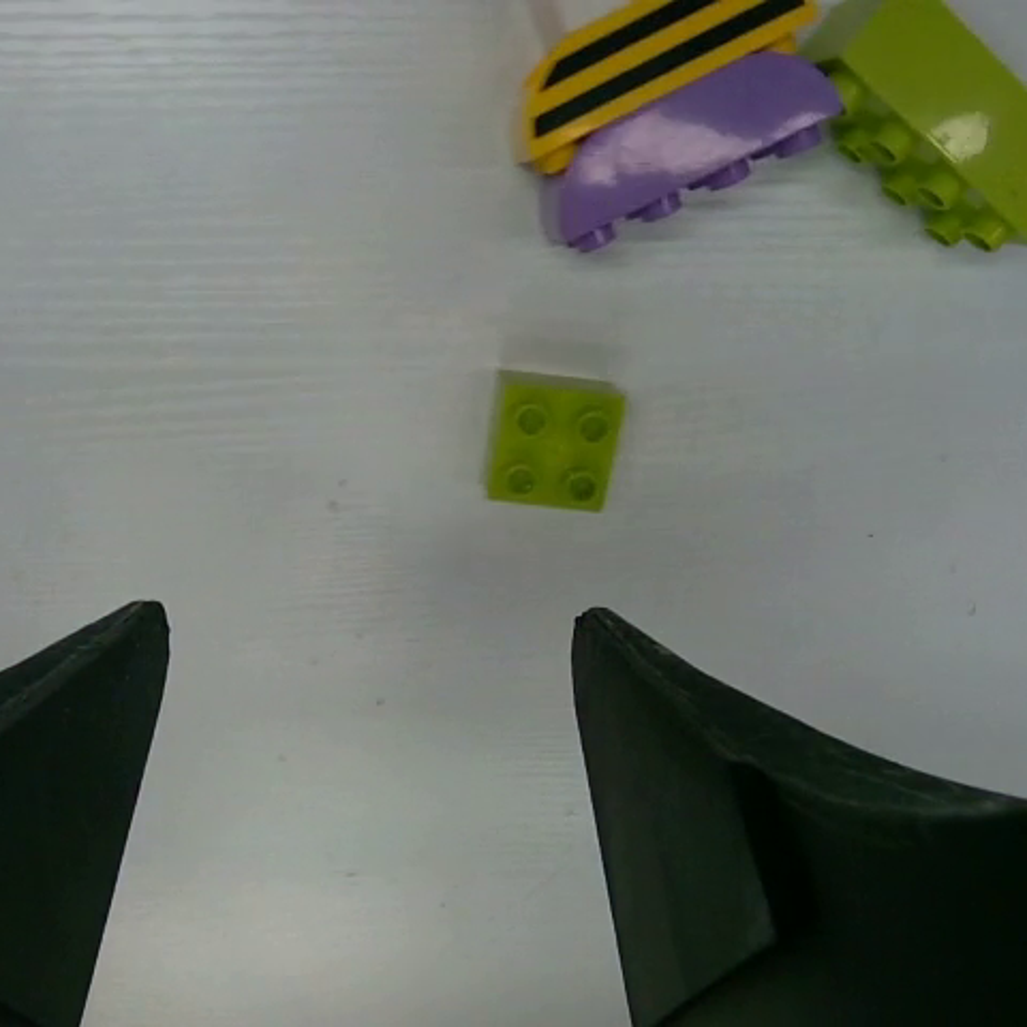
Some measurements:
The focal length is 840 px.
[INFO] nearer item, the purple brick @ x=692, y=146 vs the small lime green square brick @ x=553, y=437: The purple brick
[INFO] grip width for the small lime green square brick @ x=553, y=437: 3.2 cm
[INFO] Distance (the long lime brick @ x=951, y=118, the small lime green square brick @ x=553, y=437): 10.7 cm
